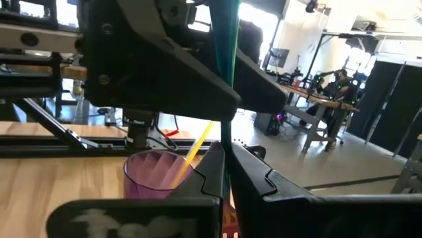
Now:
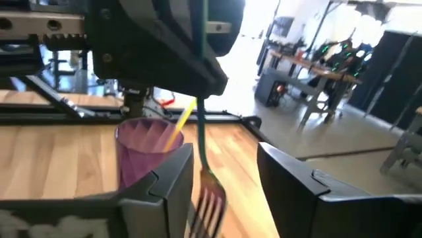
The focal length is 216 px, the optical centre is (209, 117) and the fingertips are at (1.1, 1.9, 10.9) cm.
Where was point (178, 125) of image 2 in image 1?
[188, 157]
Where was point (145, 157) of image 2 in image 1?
[154, 193]
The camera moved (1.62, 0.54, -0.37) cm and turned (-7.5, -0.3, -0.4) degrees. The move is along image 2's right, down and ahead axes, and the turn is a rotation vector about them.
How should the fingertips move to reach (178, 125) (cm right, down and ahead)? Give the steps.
Same point in image 1: (188, 157)
Lens distortion: small
Without the rotation = (188, 157) rotated by (7.5, 0.3, 0.4) degrees = (189, 128)
Shift in x = 189 − 178 = 11 px
Pixels from centre = 189 − 209 = -20 px
Depth = (focal length × move right − pixels from centre × move ahead) ÷ shift = (216 × 1.62 − (-20) × (-0.37)) ÷ 11 = (349.92 − 7.4) ÷ 11 = 342.52 ÷ 11 = 31.1 cm
Right of the camera = (x − centre x) × depth ÷ focal length = (178 − 209) × 31.1 ÷ 216 = -4.5 cm
Down from the camera = (y − centre y) × depth ÷ focal length = (125 − 117) × 31.1 ÷ 216 = 1.2 cm
From the fingertips = (right, down, depth) − fingertips = (-4.5, 1.2, 31.1) − (1.1, 1.9, 10.9) = (-5.6, -0.7, 20.2) cm
Would closing now pinch that exact spot? no
